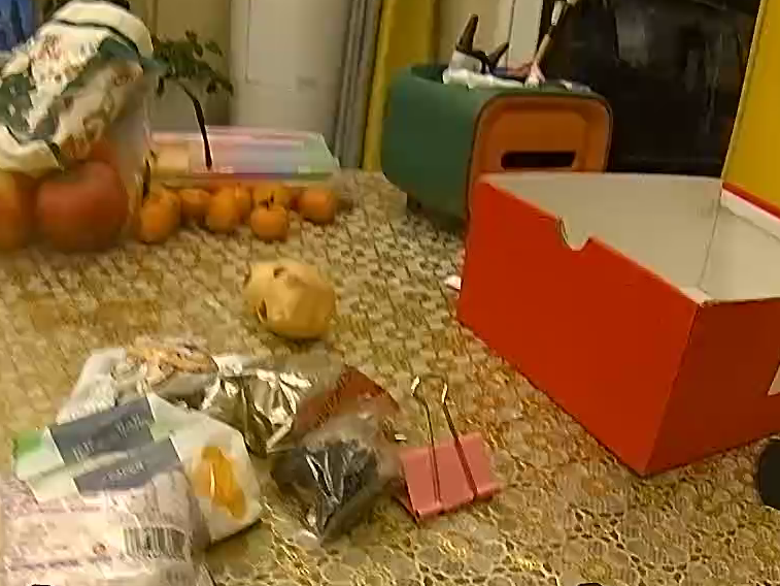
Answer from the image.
With a depth crop keeping only points closer than some threshold, which of the barcode or the small tan lumpy fruit seen at (290, 299) could be kept while the other is removed?
Options: the barcode | the small tan lumpy fruit

the barcode

Is it wrong to say that the barcode sits left of the small tan lumpy fruit seen at (290, 299) from the camera's point of view?
Options: no | yes

no

To move the crumpled silver foil wrapper off the picture by the shortest route, should it be slid left or right?
Options: right | left

left

For which would a laser rangefinder at the camera measure a longer light flight time: the small tan lumpy fruit seen at (290, 299) or the barcode?
Options: the barcode | the small tan lumpy fruit

the small tan lumpy fruit

If this image were projected onto a thin screen and watched from in front of the screen, would the barcode appear to the left or right of the small tan lumpy fruit seen at (290, 299)?
Options: left | right

left

